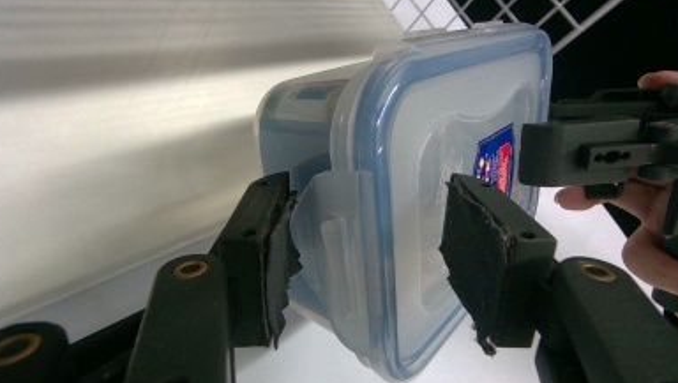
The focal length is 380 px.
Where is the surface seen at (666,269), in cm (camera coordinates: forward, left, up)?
(20.2, -17.1, -4.1)

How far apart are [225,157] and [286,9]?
0.139m

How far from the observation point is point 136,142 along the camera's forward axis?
16.4 cm

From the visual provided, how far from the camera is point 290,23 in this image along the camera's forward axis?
0.262m

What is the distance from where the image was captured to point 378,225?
0.090m

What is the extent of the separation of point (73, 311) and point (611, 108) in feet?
0.818

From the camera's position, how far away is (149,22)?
7.80 inches

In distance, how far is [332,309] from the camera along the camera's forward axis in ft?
0.374

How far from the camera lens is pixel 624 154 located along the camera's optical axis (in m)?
0.145

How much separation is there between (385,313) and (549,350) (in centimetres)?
4.0

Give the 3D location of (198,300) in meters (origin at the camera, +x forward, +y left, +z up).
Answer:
(0.062, 0.023, -0.018)

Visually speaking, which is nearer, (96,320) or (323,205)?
(323,205)

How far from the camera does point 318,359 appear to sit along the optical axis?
0.578 ft

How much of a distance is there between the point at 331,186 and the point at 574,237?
0.354 meters

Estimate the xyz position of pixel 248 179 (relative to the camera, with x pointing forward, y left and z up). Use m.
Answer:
(0.187, 0.045, 0.006)

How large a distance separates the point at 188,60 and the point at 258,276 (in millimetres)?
164

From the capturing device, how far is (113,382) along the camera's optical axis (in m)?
0.060

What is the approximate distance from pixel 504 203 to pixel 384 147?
3.0 cm

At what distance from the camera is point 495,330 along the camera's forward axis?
0.078 metres

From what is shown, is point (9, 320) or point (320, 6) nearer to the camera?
point (9, 320)

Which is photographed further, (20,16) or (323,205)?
(20,16)

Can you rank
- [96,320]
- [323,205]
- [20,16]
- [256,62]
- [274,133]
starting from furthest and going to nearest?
[256,62]
[20,16]
[96,320]
[274,133]
[323,205]

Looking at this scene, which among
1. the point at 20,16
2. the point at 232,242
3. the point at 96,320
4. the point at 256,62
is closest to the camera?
the point at 232,242
